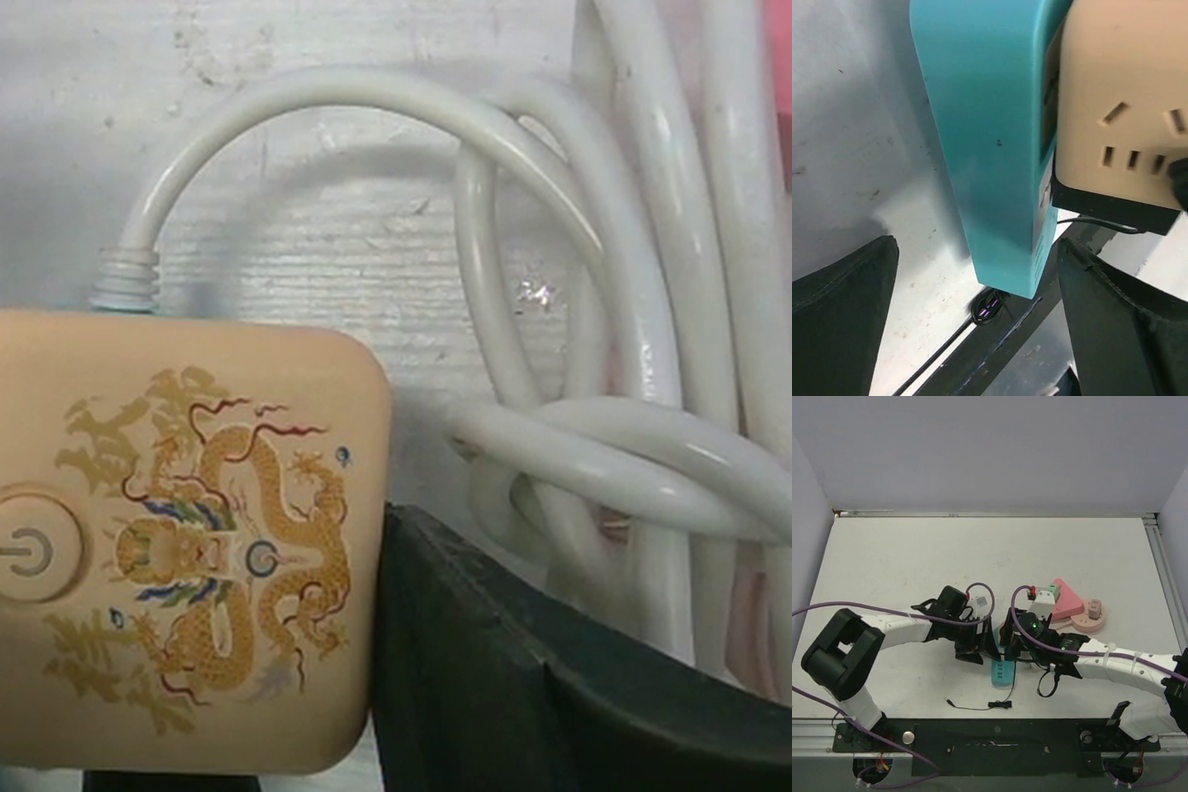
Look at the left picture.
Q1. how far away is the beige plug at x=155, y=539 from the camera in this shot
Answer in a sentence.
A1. Seen from the camera, the beige plug at x=155, y=539 lies at a depth of 0.120 metres.

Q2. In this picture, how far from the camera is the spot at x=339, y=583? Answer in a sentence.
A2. The distance from the camera to the spot at x=339, y=583 is 0.126 metres.

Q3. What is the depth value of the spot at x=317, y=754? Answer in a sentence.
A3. The spot at x=317, y=754 lies at roughly 0.126 metres from the camera.

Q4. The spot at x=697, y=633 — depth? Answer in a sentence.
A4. The camera sees the spot at x=697, y=633 at a depth of 0.160 metres.

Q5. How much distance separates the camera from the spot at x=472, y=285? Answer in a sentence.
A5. The distance from the camera to the spot at x=472, y=285 is 0.210 metres.

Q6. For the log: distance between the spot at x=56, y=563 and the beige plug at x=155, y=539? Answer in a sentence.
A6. The actual distance between the spot at x=56, y=563 and the beige plug at x=155, y=539 is close to 0.012 metres.

